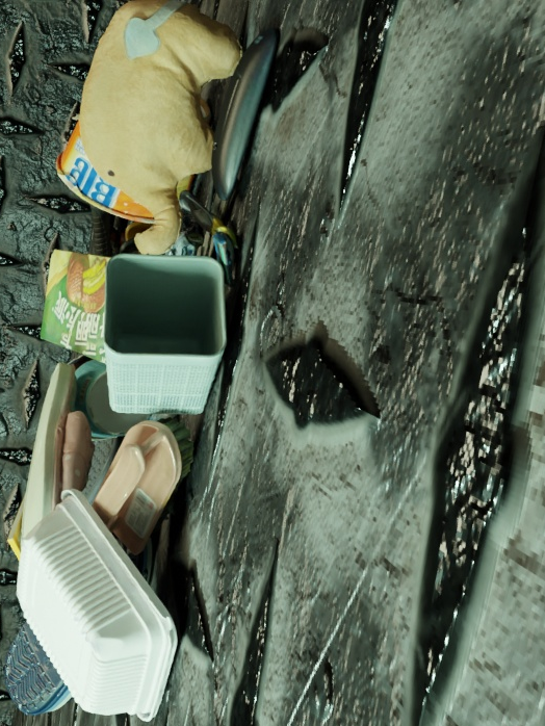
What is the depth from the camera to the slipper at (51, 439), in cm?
98.8
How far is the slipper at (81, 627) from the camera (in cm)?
96.2
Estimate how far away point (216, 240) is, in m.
0.773
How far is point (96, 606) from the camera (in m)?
0.759
